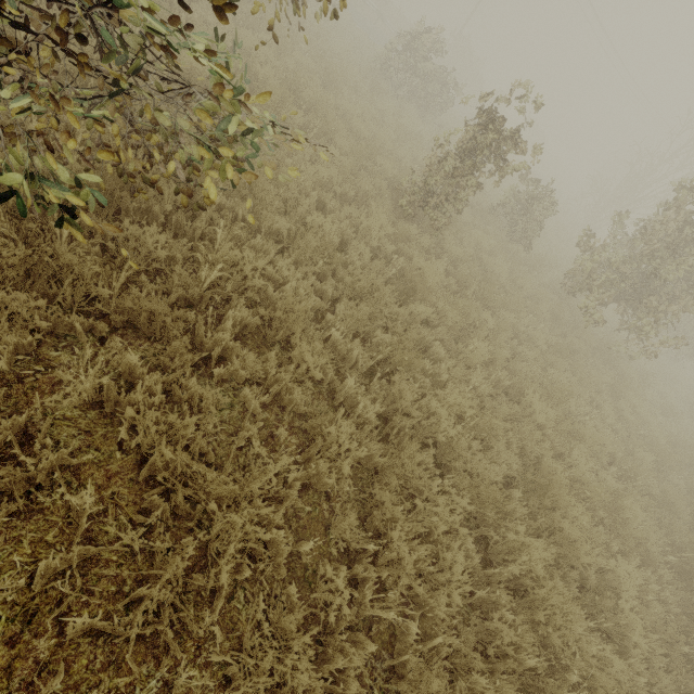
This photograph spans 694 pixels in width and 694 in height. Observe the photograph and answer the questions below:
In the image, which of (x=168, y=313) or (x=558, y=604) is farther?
(x=558, y=604)

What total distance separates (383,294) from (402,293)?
1.02 meters

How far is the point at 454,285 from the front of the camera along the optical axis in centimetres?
740

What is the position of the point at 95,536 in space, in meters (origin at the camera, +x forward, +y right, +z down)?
(2.41, -1.75, 1.32)

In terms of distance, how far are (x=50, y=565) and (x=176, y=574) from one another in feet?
2.30

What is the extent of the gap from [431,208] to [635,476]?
733 centimetres

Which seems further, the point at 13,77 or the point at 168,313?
the point at 168,313

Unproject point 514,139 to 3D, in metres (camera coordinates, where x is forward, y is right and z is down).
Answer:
(6.93, 3.35, -4.15)

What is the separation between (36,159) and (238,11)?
10.8m

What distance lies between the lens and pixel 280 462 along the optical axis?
296 centimetres

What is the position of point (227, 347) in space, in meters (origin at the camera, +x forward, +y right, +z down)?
(3.63, -1.26, 0.01)

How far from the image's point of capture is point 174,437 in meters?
2.88

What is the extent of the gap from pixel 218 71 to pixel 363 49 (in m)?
19.5

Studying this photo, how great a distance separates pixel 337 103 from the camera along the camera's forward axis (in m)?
9.88

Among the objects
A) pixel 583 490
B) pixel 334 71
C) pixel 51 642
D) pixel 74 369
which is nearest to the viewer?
pixel 51 642

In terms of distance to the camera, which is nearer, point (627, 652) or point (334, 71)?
point (627, 652)

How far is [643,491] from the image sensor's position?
6535mm

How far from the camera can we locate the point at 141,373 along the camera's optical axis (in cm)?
295

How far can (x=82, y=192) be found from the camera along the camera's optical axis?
2.32 m

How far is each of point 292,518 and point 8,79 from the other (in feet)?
12.1

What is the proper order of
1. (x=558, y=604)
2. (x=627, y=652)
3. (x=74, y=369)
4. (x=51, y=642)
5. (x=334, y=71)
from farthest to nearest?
(x=334, y=71) → (x=627, y=652) → (x=558, y=604) → (x=74, y=369) → (x=51, y=642)

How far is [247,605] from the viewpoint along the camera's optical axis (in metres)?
2.67

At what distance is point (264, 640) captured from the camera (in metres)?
2.61
